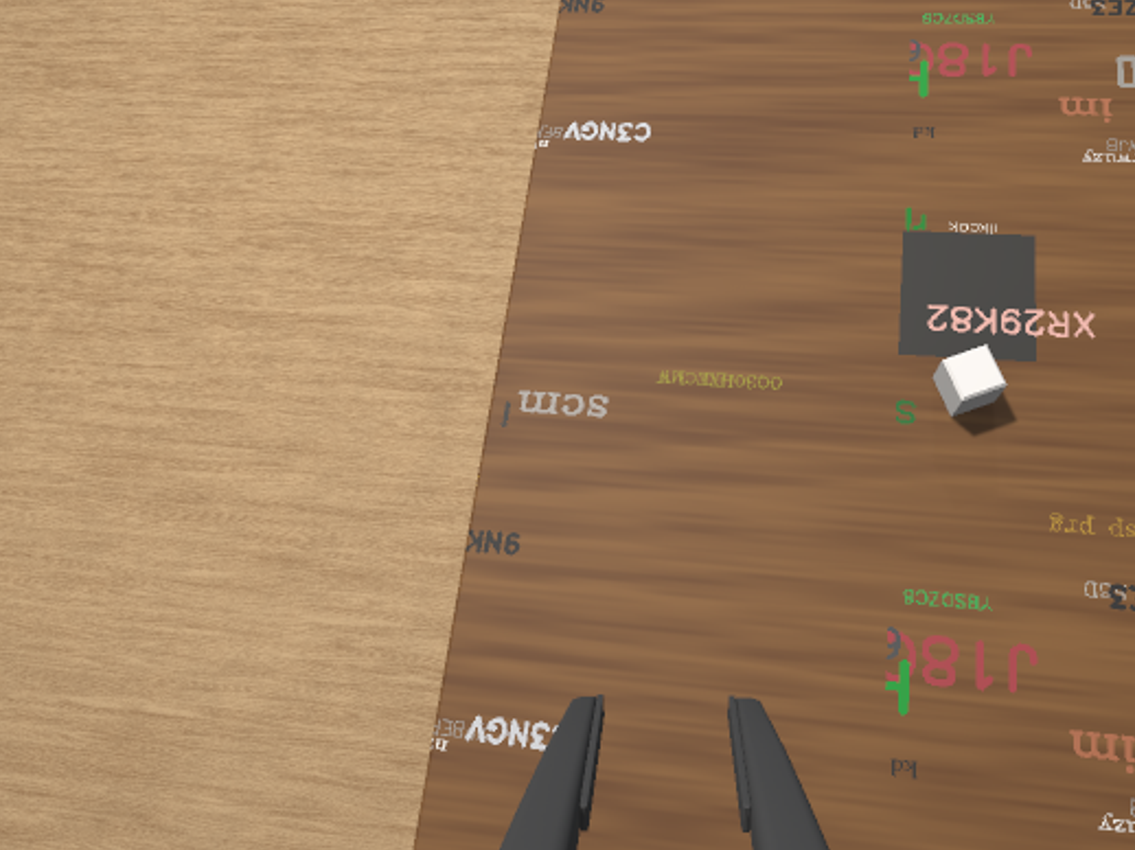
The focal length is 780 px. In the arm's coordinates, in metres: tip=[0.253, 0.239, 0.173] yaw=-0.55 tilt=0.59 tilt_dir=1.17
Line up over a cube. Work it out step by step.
Cube: pixel (969, 380)
Spot straight below the gripper: (711, 709)
Error right in the image ≈ 0.099 m
Error up in the image ≈ 0.120 m
Image right, in the arm's axes = (cos(yaw), sin(yaw)) = (cos(-0.55), sin(-0.55)) = (0.853, -0.523)
Image up, in the arm's axes = (-sin(yaw), cos(yaw)) = (0.523, 0.853)
Move = error right · image right + error up · image up = 0.099 · (0.853, -0.523) + 0.120 · (0.523, 0.853) = (0.147, 0.051) m
Goal = tip + move = (0.253, 0.239) + (0.147, 0.051) = (0.400, 0.290) m
Length of the move = √(0.147² + 0.051²) = 0.156 m
Lined up to begin with (within 0.02 m)? 0.156 ≥ 0.02, so no
